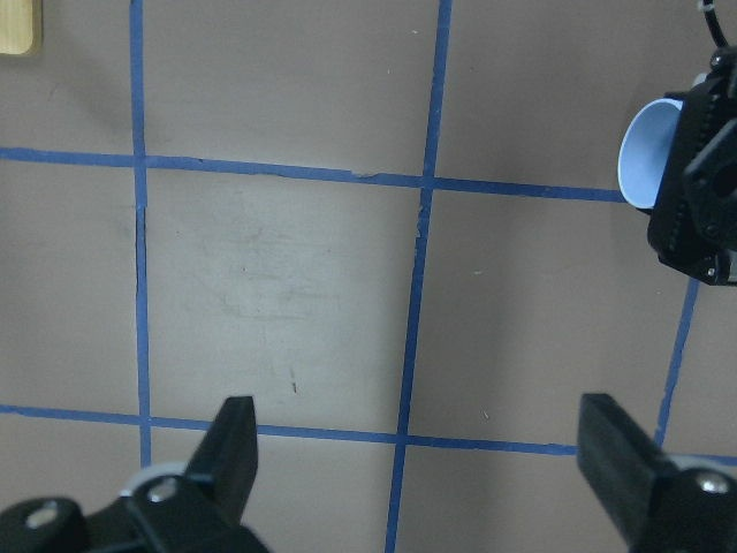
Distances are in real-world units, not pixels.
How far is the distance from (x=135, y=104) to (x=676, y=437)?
22.15 inches

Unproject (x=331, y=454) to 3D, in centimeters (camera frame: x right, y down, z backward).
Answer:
(-4.4, 17.0, -50.9)

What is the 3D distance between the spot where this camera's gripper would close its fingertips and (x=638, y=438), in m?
0.062

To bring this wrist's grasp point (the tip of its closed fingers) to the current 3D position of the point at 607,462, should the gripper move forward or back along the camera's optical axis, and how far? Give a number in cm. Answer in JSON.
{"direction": "back", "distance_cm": 3.3}

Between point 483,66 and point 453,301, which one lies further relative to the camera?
point 453,301

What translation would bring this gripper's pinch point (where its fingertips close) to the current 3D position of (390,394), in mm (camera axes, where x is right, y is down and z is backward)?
(0, 71, -336)

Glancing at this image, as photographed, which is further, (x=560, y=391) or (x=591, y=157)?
(x=560, y=391)

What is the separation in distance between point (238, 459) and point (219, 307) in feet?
1.200

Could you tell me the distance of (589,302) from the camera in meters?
0.474

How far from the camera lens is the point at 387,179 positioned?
45.0cm

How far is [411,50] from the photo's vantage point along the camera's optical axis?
0.427 metres

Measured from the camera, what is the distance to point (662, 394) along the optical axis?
0.494 m

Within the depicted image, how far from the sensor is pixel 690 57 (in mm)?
428

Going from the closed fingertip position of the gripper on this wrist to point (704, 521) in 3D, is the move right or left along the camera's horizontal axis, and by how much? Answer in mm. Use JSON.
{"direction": "right", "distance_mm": 42}

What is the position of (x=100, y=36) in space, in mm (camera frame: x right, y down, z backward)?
(-220, -189, -425)

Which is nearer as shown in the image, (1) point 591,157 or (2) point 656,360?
(1) point 591,157

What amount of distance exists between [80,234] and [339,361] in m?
0.249

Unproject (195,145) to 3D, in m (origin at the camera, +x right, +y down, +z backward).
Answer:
(-0.151, -0.106, -0.445)

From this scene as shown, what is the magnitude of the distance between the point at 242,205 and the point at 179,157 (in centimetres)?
6.4

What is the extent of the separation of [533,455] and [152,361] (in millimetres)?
364

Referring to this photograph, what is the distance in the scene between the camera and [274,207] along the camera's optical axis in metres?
0.456

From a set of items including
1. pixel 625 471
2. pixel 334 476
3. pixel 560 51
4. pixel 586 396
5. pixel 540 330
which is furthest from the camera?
pixel 334 476

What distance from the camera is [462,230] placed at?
460mm

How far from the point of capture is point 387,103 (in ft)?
1.432

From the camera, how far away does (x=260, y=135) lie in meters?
0.443

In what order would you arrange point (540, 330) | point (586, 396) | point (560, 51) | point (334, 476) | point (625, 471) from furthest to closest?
point (334, 476), point (540, 330), point (560, 51), point (586, 396), point (625, 471)

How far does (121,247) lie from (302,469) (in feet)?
0.858
